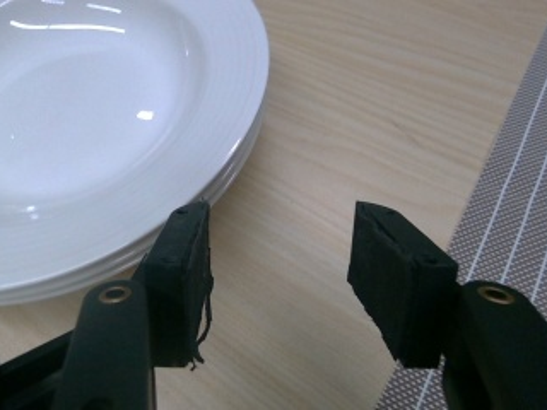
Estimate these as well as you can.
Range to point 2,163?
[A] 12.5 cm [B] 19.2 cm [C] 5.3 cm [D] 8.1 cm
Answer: [B]
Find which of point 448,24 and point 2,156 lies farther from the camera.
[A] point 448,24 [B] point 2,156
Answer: [A]
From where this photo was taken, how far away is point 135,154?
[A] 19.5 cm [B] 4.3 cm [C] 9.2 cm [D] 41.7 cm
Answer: [A]
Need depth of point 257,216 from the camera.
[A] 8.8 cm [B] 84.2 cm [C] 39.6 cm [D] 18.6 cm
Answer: [D]
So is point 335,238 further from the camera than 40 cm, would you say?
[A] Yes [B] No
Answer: [B]
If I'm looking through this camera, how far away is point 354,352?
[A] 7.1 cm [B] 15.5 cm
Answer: [B]
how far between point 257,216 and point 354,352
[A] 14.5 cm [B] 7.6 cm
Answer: [B]
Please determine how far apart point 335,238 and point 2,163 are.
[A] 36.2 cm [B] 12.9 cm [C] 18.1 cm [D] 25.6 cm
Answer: [C]
